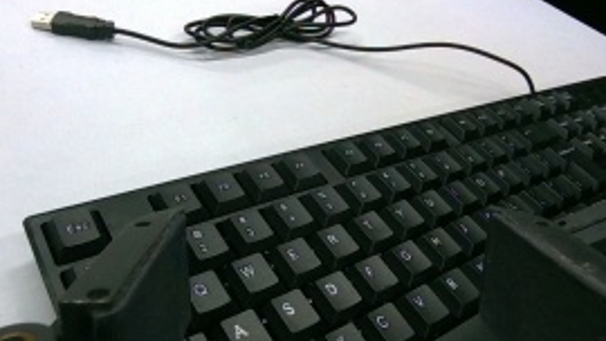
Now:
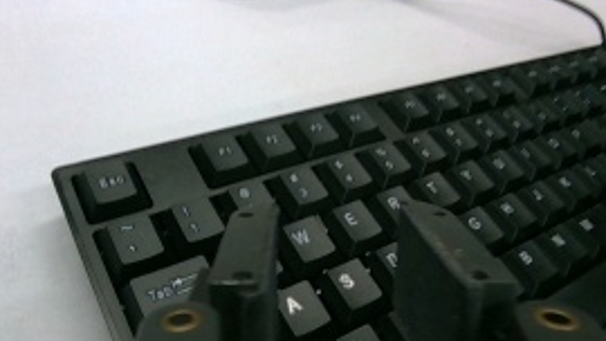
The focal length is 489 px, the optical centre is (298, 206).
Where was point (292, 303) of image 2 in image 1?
[239, 330]
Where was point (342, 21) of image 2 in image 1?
[294, 79]
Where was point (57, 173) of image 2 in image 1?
[28, 221]
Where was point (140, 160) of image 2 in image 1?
[104, 208]
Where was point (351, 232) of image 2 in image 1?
[293, 265]
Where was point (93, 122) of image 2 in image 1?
[62, 176]
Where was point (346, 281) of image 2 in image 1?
[288, 309]
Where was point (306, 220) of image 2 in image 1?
[253, 256]
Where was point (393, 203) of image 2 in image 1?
[332, 239]
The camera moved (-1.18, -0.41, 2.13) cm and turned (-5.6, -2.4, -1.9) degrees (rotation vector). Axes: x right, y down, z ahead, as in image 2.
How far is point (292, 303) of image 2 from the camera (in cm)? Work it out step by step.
Same point in image 1: (239, 330)
Lens distortion: small
Without the rotation = (239, 330) rotated by (5.6, 2.4, 1.9) degrees = (257, 278)
Parallax in x = 257 - 292 = -35 px
Pixels from centre = 257 - 298 = -41 px
Depth = (focal length * move right - pixels from centre * move ahead) / parallax = (489 * (-1.18) - (-41) * 2.13) / (-35) = (-577.02 - (-87.33)) / (-35) = -489.69 / (-35) = 14.0 cm
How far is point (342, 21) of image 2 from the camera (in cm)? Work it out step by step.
Same point in image 1: (294, 79)
Lens distortion: small
Without the rotation = (294, 79) rotated by (5.6, 2.4, 1.9) degrees = (320, 27)
Parallax in x = 320 - 342 = -22 px
Pixels from centre = 320 - 298 = 22 px
Depth = (focal length * move right - pixels from centre * move ahead) / parallax = (489 * (-1.18) - 22 * 2.13) / (-22) = (-577.02 - 46.86) / (-22) = -623.88 / (-22) = 28.4 cm
